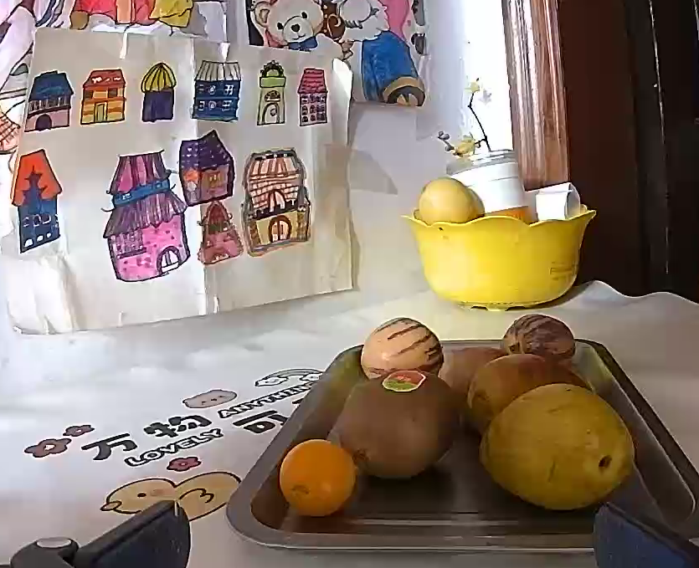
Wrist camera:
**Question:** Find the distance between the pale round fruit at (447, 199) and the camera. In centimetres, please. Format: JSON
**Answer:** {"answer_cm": 61}

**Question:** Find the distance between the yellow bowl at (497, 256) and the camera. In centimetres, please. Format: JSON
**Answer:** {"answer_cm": 60}

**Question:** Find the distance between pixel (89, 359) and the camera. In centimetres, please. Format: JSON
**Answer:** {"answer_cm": 51}

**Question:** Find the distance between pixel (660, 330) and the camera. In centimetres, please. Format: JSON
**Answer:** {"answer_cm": 52}

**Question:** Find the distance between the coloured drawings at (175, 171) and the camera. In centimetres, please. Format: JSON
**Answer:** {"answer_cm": 55}

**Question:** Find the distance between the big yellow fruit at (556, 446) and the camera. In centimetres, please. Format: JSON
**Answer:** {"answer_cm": 23}

